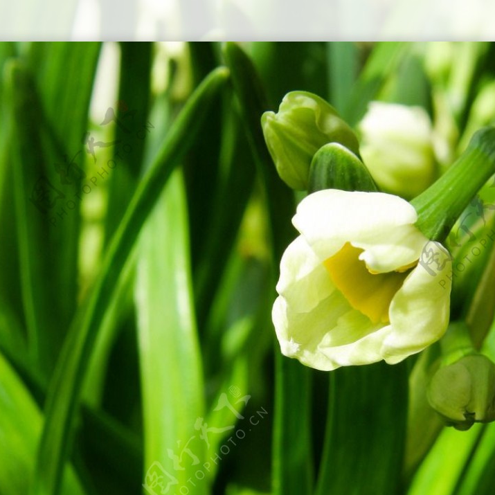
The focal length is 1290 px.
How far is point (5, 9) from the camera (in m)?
0.244
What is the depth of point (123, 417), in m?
0.241
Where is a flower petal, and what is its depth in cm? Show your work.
Location: (361, 227)
Endpoints: (296, 212), (424, 241)
Apparent span = sqrt((424 - 296)**2 + (241 - 212)**2) = 131 px
Real span ~ 2.1 cm
Depth = focal length * real span / apparent span = 1290 * 2.1 / 131 = 20.7 cm
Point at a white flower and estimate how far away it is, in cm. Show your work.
Location: (358, 282)
Endpoints: (356, 192), (358, 363)
Apparent span = sqrt((358 - 356)**2 + (363 - 192)**2) = 171 px
Real span ~ 2.8 cm
Depth = focal length * real span / apparent span = 1290 * 2.8 / 171 = 21.1 cm
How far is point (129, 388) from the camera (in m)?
0.241
